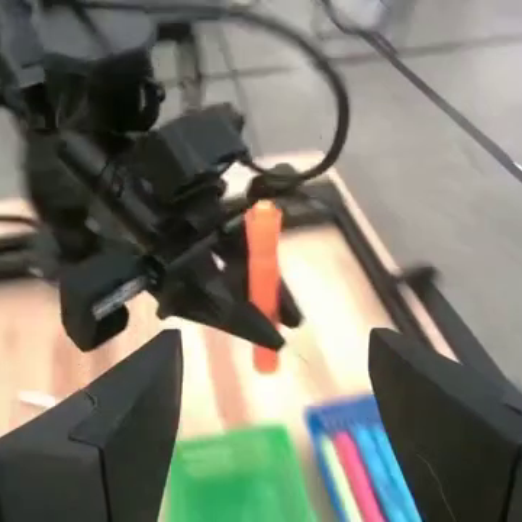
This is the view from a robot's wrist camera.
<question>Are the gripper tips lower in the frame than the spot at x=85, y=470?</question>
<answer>No.</answer>
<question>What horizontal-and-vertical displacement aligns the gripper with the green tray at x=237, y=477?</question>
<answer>Left by 0.4 cm, down by 28.9 cm.</answer>
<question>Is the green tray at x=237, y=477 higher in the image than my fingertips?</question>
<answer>No.</answer>
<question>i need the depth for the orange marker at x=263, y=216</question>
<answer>28.1 cm.</answer>
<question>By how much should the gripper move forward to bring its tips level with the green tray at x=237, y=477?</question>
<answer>24.7 cm.</answer>
